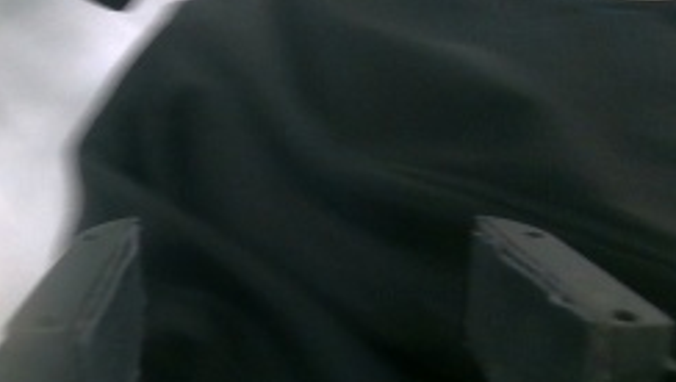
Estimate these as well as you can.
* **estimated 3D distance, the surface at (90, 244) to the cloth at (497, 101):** 12.5 centimetres
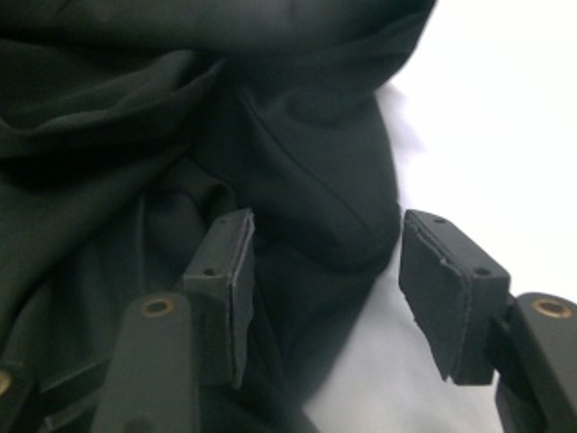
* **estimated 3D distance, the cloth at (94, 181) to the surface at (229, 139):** 5.7 centimetres
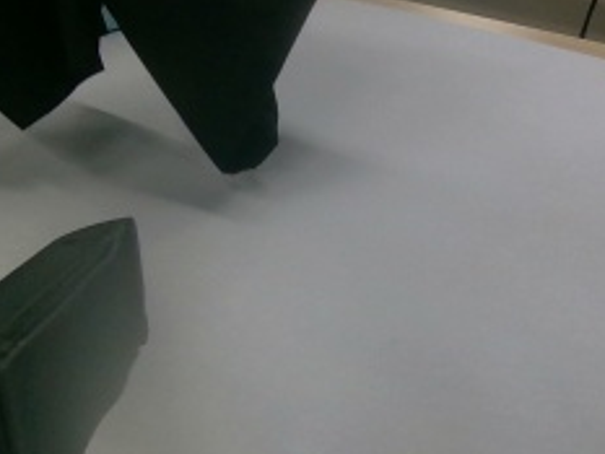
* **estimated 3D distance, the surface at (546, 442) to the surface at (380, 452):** 4.9 centimetres
